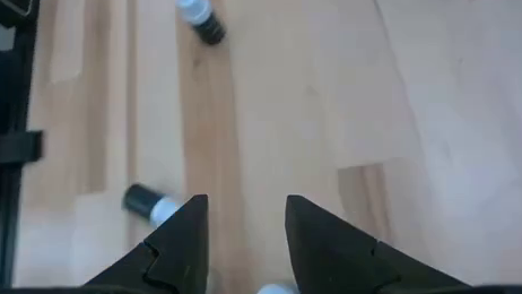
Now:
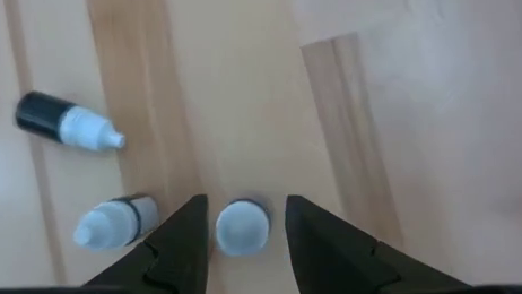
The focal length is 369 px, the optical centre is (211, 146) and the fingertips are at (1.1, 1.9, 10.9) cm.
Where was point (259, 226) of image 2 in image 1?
out of view
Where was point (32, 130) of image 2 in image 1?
[132, 211]
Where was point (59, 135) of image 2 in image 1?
[150, 216]
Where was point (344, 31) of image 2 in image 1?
[371, 161]
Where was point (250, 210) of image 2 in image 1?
[284, 293]
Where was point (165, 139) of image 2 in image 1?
[226, 229]
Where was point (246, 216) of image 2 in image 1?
out of view
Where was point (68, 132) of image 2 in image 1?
[156, 215]
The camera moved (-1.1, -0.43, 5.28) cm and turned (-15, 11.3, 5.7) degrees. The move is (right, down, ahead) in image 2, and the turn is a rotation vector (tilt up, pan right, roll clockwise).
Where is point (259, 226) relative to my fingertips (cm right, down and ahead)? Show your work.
Same point in image 1: out of view, so can't triangulate
Depth ≈ 13.6 cm
Right of the camera = (x - centre x) × depth / focal length = (259 - 211) × 13.6 / 369 = 1.8 cm
Down from the camera = (y - centre y) × depth / focal length = (226 - 146) × 13.6 / 369 = 2.9 cm
From the fingertips = (right, down, depth) - fingertips = (1.8, 2.9, 13.6) - (1.1, 1.9, 10.9) = (0.7, 1.0, 2.7) cm
Between the fingers? no
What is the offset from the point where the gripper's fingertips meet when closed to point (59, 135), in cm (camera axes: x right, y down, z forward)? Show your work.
Same point in image 1: (150, 216)
Lens distortion: small, but there's too little parallax to triangulate reliably
Depth ≈ 15.5 cm
Right of the camera = (x - centre x) × depth / focal length = (59 - 211) × 15.5 / 369 = -6.4 cm
Down from the camera = (y - centre y) × depth / focal length = (135 - 146) × 15.5 / 369 = -0.5 cm
From the fingertips = (right, down, depth) - fingertips = (-6.4, -0.5, 15.5) - (1.1, 1.9, 10.9) = (-7.5, -2.4, 4.6) cm
Between the fingers? no
